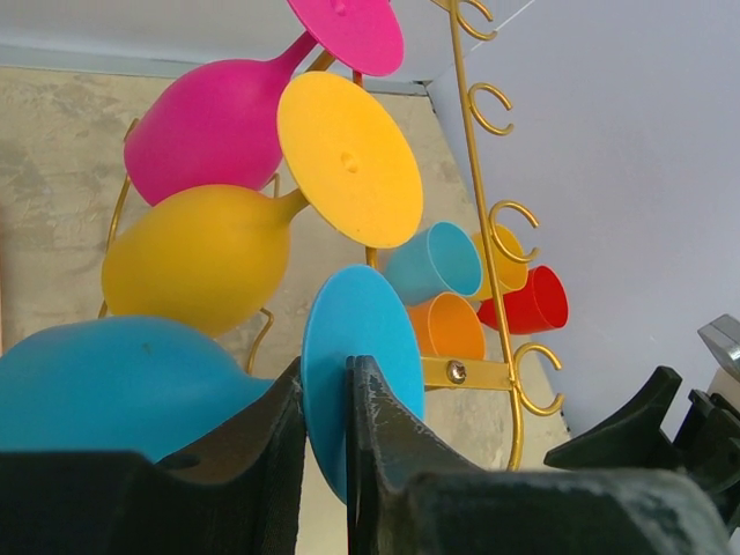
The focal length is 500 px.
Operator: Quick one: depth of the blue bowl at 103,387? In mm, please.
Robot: Approximately 147 millimetres
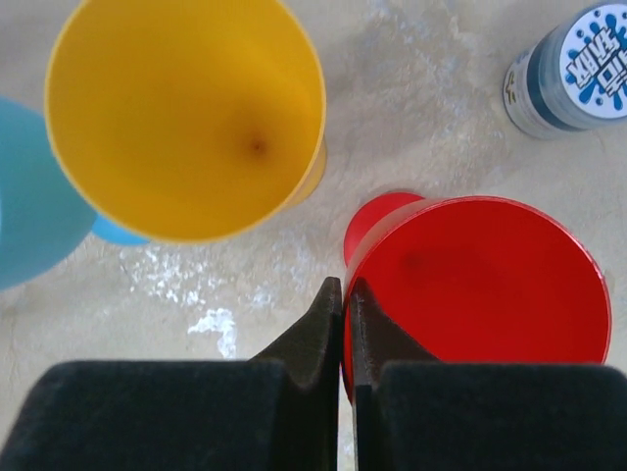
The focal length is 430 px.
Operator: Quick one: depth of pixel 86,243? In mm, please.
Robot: Approximately 306 millimetres
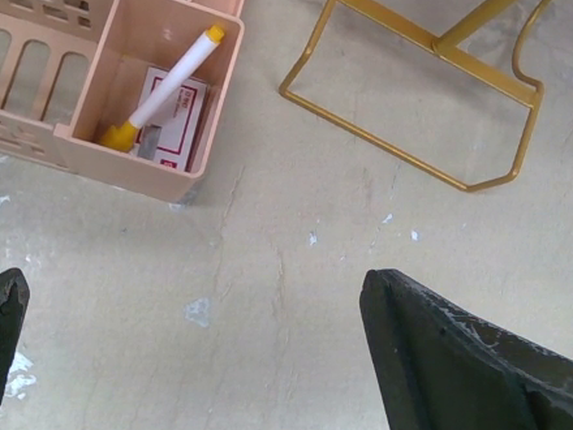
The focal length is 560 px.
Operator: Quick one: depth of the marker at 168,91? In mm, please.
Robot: Approximately 289 millimetres
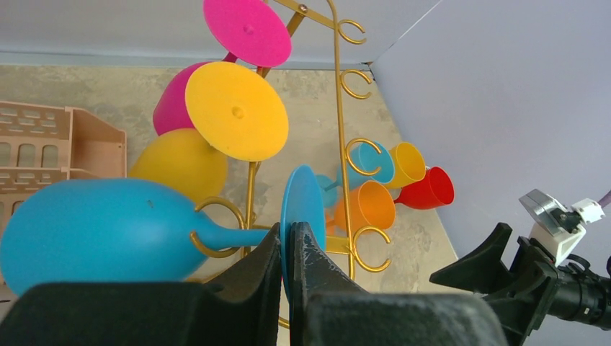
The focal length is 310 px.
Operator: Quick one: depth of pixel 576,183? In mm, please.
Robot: Approximately 662 millimetres
